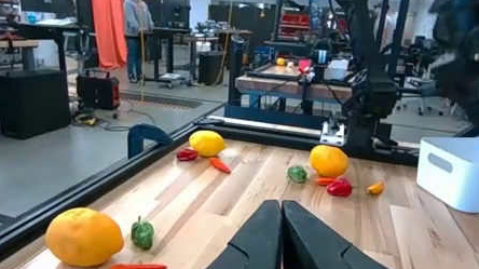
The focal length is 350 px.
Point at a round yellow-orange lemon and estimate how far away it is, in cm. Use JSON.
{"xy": [84, 240], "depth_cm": 33.9}
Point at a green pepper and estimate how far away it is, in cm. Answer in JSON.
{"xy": [142, 228], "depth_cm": 39.7}
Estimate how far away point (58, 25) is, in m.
3.62
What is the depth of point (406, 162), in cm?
71.5
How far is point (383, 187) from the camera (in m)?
0.58
